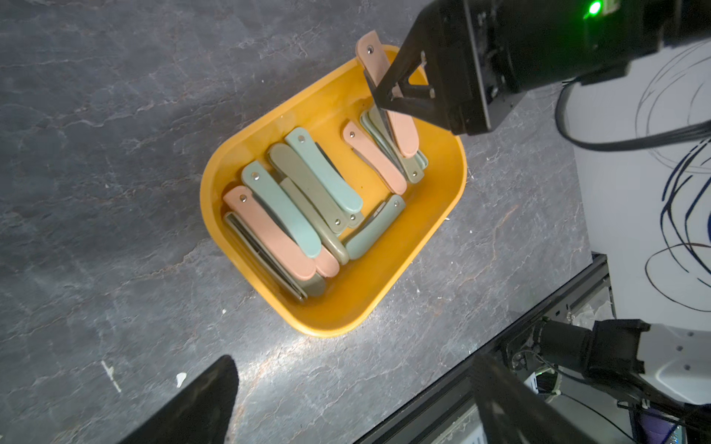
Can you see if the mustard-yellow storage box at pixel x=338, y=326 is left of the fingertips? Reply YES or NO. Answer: YES
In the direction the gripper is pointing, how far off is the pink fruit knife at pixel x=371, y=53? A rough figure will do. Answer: 177mm
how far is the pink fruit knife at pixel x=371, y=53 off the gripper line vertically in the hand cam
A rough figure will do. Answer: 113mm up
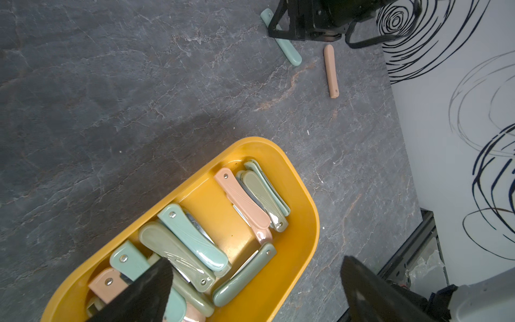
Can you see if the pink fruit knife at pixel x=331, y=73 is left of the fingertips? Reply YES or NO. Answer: NO
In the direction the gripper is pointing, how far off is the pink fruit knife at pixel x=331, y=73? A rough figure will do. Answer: 331mm
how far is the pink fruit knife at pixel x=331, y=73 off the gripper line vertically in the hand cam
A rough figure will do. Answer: 76mm up
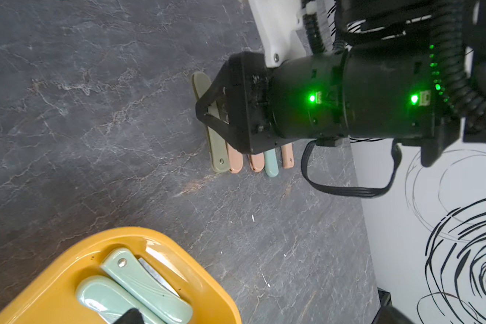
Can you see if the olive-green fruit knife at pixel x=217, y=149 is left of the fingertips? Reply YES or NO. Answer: YES
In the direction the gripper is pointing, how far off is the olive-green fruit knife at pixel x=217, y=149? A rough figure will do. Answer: 209mm
